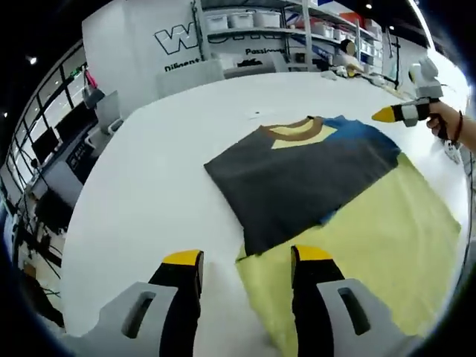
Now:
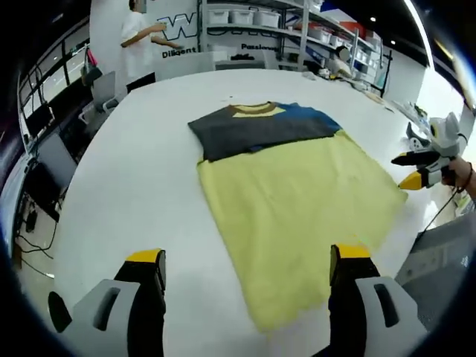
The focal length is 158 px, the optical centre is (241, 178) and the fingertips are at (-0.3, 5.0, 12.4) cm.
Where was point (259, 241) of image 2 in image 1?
out of view
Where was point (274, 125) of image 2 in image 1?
[334, 160]
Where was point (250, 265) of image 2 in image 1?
out of view
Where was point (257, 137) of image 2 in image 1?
[323, 189]
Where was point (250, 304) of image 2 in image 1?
out of view
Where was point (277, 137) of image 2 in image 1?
[348, 186]
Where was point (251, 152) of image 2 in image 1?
[320, 225]
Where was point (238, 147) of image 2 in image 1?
[300, 216]
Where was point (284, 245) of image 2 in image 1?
out of view
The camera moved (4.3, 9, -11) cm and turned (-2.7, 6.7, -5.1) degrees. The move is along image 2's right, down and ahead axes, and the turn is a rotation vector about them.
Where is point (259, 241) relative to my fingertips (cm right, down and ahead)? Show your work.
Match in image 1: out of view, so can't triangulate
Depth by eye ≈ 16.4 cm
Right of the camera ≈ 2.0 cm
Down from the camera ≈ 6.9 cm
Offset = (right, down, depth) - fingertips = (2.0, 6.9, 16.4) - (-0.3, 5.0, 12.4) = (2.3, 1.9, 4.0) cm
Between the fingers? no
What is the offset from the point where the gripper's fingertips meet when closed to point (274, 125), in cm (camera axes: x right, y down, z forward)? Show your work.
Match in image 1: (334, 160)
Lens distortion: too large to triangulate
Depth by eye ≈ 31.9 cm
Right of the camera ≈ 7.0 cm
Down from the camera ≈ -11.4 cm
Offset = (right, down, depth) - fingertips = (7.0, -11.4, 31.9) - (-0.3, 5.0, 12.4) = (7.3, -16.4, 19.5) cm
Between the fingers? no
